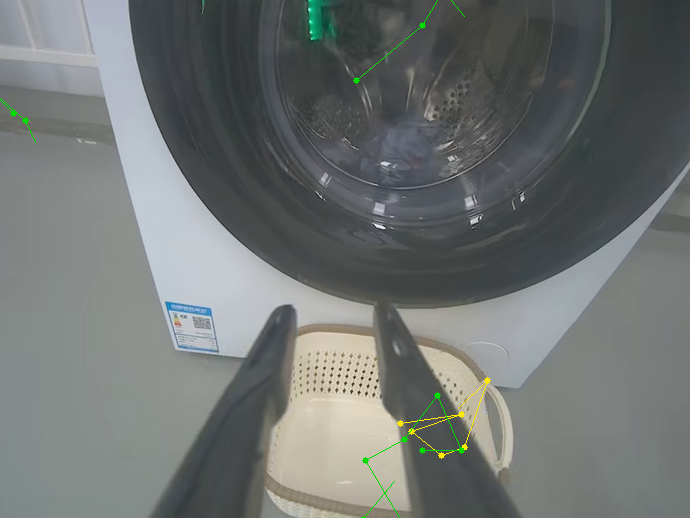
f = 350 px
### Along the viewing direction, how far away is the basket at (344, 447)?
51.0 cm

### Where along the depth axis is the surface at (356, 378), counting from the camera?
54.5 cm

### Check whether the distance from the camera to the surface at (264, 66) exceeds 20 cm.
yep

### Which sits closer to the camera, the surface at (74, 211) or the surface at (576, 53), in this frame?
the surface at (576, 53)

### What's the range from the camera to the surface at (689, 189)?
118.0 cm

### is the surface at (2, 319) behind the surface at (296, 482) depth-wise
yep

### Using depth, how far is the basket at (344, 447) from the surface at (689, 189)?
147.0 cm

